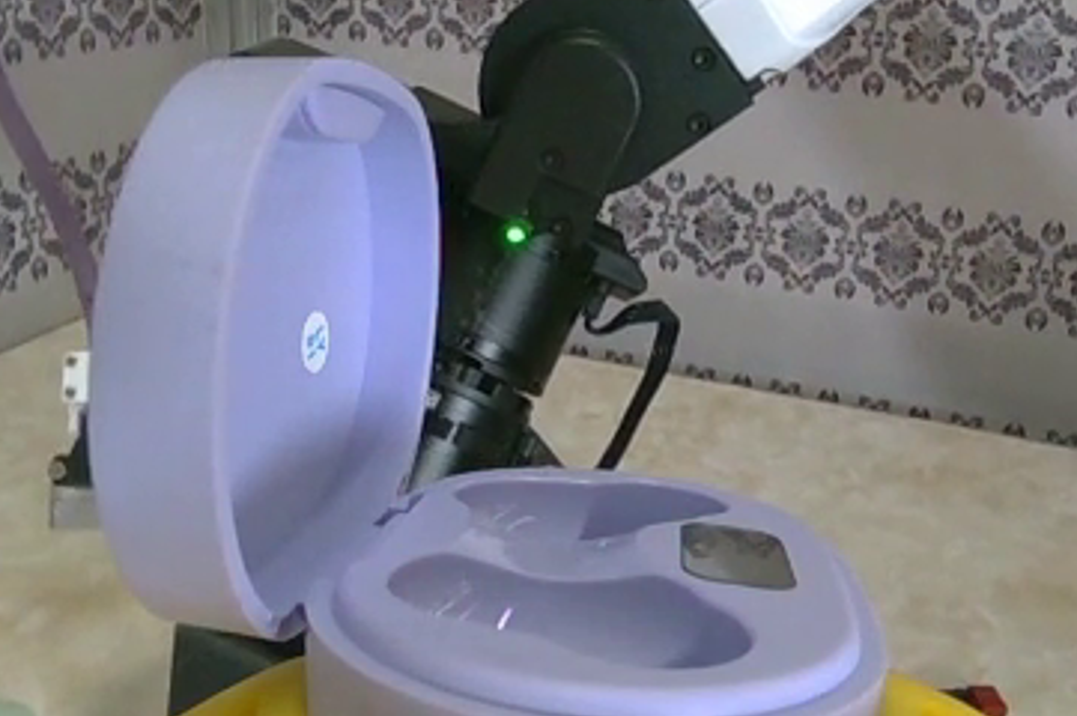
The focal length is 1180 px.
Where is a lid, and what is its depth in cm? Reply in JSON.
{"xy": [272, 258], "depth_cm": 9.1}
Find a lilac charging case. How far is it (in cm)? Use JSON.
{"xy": [595, 690], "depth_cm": 6.5}
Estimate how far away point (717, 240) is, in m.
0.785
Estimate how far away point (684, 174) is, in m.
0.779
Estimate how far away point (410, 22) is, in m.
0.815
